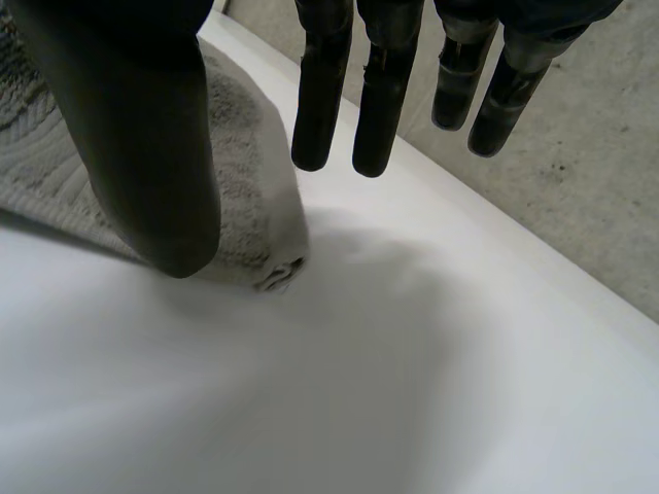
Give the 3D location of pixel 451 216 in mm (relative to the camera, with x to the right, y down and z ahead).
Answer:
(117, -25, 378)

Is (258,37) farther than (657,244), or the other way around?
(258,37)

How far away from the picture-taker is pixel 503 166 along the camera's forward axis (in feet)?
1.655

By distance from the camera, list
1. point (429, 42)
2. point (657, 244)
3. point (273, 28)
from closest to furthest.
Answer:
point (657, 244), point (429, 42), point (273, 28)

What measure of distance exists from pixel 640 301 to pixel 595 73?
24.7cm

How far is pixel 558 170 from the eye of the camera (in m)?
0.462

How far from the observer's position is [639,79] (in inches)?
16.18

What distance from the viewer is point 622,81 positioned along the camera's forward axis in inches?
16.57

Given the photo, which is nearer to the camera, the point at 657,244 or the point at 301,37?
the point at 657,244

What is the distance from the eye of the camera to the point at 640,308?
16.24 inches

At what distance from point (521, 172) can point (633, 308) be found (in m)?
0.189

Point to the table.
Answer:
(412,360)

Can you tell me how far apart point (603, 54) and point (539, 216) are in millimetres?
184

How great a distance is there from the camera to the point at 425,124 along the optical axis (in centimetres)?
57.6

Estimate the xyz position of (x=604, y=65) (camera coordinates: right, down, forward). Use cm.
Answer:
(30.0, -19.2, 43.1)

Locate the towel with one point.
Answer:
(242,166)

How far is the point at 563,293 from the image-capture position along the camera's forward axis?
33.8cm

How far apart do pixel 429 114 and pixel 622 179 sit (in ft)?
0.824

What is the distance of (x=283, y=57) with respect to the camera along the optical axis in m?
0.748
